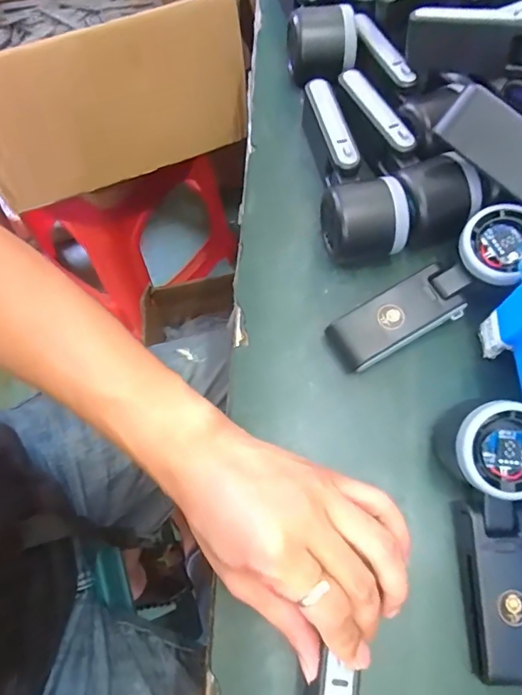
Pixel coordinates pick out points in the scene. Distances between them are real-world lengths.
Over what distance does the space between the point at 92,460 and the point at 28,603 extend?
0.492ft

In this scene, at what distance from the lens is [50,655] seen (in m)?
0.438

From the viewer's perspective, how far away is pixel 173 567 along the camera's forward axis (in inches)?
32.42

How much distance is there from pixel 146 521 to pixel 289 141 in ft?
1.690

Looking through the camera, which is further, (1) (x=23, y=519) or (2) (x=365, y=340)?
(1) (x=23, y=519)

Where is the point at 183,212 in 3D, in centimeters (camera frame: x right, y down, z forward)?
(-19.1, -33.5, 122.0)

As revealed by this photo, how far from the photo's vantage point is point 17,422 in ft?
1.784

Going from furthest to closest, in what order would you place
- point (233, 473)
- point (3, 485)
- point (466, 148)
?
point (3, 485), point (466, 148), point (233, 473)

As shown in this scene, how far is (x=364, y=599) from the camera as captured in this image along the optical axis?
251mm

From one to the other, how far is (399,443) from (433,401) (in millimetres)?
41

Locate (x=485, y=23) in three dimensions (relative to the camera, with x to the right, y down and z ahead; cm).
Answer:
(16.4, -23.7, 36.2)

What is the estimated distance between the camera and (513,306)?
0.319 m

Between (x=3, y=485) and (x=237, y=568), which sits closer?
(x=237, y=568)

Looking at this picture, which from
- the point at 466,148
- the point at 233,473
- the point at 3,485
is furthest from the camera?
the point at 3,485

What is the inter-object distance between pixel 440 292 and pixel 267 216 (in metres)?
0.154

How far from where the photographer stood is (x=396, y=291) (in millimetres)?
364

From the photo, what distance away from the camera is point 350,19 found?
1.394ft

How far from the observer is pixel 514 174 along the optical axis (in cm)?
34.3

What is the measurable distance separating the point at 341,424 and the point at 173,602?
0.628 metres

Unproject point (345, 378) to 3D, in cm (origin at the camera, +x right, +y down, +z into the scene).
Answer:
(6.3, 2.3, 36.9)

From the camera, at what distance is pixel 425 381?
0.372m

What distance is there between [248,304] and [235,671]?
0.820 feet
